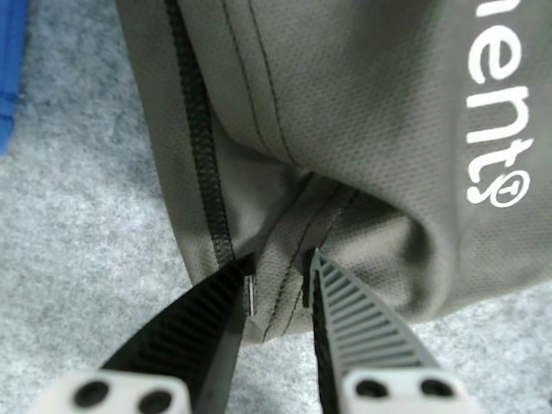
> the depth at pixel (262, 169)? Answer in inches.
4.5 in, roughly.
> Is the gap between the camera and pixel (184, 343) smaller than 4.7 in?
Yes.
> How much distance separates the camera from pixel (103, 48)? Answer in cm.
Maybe 10.2 cm.
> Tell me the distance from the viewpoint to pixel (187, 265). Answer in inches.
Maybe 5.0 in.
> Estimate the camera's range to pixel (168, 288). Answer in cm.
Approximately 13.7 cm.
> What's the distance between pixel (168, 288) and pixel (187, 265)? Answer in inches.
Approximately 0.7 in.
